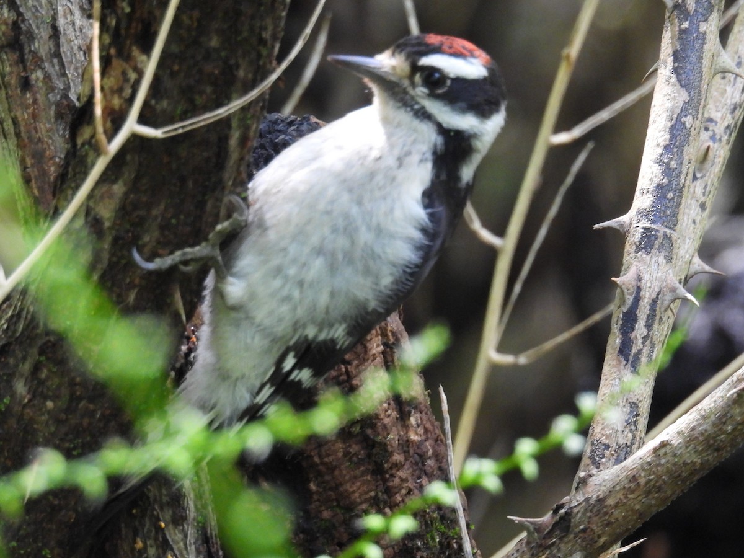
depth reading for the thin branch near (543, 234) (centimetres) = 32.4
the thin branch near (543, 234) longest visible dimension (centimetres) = 5.3
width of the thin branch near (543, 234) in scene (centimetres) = 0.2
